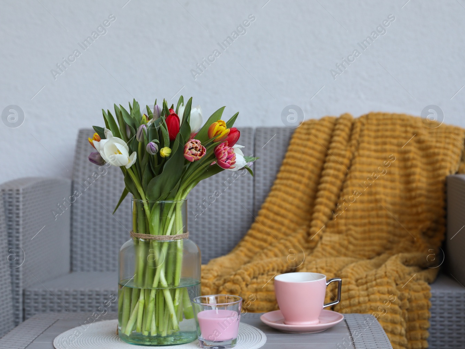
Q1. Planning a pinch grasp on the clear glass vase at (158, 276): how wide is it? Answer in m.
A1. 0.14

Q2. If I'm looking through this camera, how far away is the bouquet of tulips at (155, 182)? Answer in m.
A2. 1.44

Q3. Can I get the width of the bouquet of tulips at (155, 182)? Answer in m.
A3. 0.29

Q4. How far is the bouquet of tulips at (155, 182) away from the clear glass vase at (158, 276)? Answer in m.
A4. 0.17

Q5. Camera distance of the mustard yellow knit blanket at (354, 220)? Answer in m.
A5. 2.39

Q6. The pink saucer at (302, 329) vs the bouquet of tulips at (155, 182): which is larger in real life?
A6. bouquet of tulips

